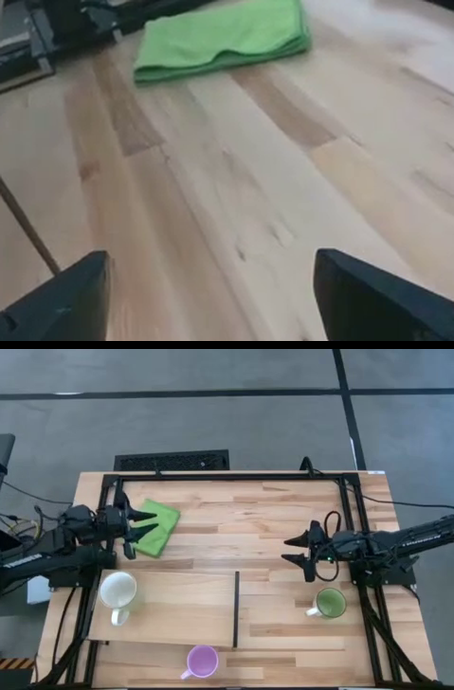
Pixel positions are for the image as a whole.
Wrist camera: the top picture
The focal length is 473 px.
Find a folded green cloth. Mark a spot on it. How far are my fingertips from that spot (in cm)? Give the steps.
Where the fingertips would meet: at (212, 265), depth ≈ 10.9 cm
Folded green cloth: at (225, 29), depth ≈ 54.6 cm
Ahead = object depth − fingertip depth = 54.6 − 10.9 = 43.7 cm
Right of the fingertips ≈ 5.8 cm
Down from the fingertips ≈ -19.8 cm
Total distance = √(ahead² + right² + down²) = √(43.7² + 5.8² + (-19.8)²) = 48.3 cm
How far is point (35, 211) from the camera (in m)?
0.407
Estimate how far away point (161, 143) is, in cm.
43.2
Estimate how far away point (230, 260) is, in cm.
30.8
